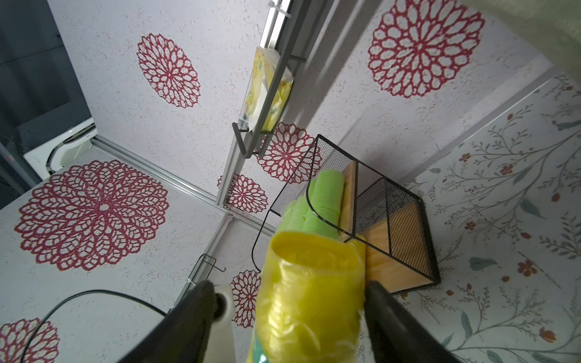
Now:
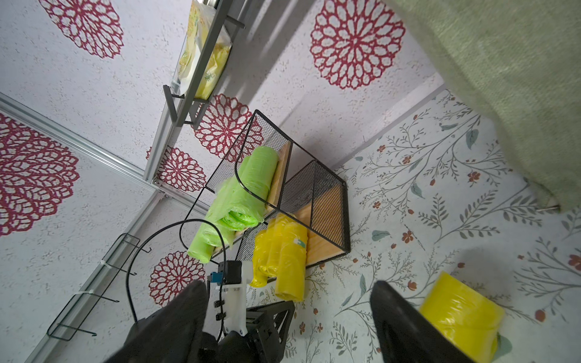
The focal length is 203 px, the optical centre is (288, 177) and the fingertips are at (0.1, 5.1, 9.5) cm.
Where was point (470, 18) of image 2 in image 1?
out of view
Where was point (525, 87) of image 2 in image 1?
out of view
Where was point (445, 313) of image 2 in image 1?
out of view
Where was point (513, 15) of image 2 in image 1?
out of view
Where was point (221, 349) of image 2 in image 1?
out of view
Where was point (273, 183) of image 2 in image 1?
[343, 207]
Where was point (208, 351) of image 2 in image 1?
out of view
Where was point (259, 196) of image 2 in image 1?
[331, 222]
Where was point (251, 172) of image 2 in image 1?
[320, 198]
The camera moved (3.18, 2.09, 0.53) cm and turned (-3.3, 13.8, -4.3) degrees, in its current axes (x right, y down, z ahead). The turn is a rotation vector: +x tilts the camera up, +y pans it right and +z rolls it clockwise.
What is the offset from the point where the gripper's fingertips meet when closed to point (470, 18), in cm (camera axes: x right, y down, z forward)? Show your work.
Same point in image 1: out of view, so can't triangulate
Estimated depth: about 13.2 cm
Right of the camera: about 11.9 cm
Down from the camera: about -9.7 cm
Offset = (right, down, depth) - fingertips = (11.9, -9.7, 13.2) - (0.1, 5.1, 9.5) = (11.8, -14.8, 3.7) cm
Between the fingers? no
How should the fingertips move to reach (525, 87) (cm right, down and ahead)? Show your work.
Same point in image 1: out of view, so can't triangulate
Estimated depth: about 15.2 cm
Right of the camera: about 17.9 cm
Down from the camera: about -6.3 cm
Offset = (right, down, depth) - fingertips = (17.9, -6.3, 15.2) - (0.1, 5.1, 9.5) = (17.8, -11.4, 5.7) cm
Between the fingers? no
